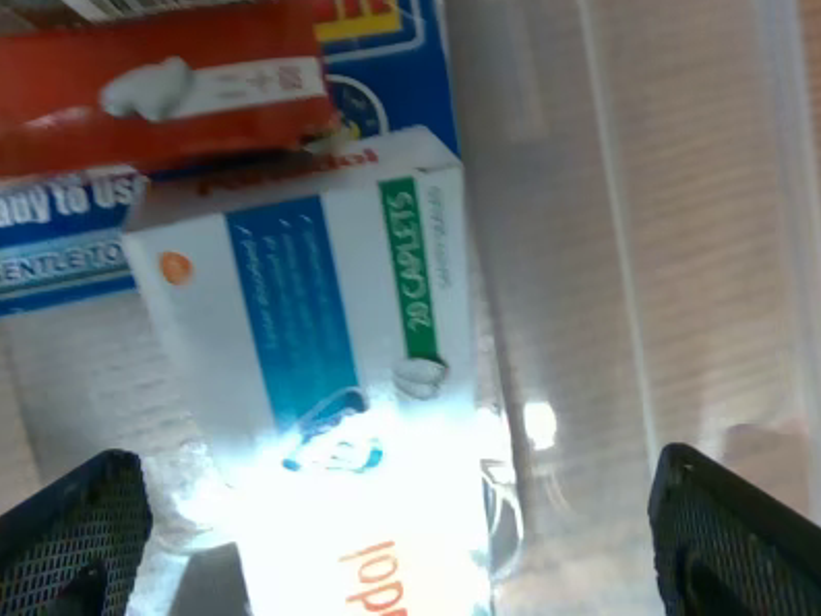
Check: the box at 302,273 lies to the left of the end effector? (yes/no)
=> Yes
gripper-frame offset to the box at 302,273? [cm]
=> Left by 1.1cm, up by 2.5cm, forward by 1.5cm
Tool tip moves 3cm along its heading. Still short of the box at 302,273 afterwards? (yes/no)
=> No
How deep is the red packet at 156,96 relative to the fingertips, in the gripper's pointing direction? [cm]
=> 2.2cm
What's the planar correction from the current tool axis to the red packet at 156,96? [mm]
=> Left by 31mm, up by 50mm
